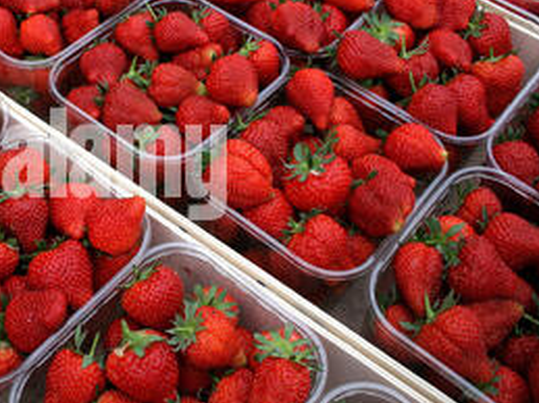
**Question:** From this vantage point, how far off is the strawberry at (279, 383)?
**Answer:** Approximately 19.0 inches

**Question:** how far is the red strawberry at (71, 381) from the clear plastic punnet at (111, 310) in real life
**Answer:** Approximately 2.0 inches

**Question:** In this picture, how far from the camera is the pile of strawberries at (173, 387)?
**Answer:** Approximately 19.2 inches

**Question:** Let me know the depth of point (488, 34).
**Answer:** Approximately 25.0 inches

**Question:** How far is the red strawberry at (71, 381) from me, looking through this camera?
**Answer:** Approximately 19.1 inches

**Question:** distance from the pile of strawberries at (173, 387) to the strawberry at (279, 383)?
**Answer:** Approximately 1.9 inches

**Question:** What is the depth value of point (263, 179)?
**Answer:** Approximately 21.9 inches

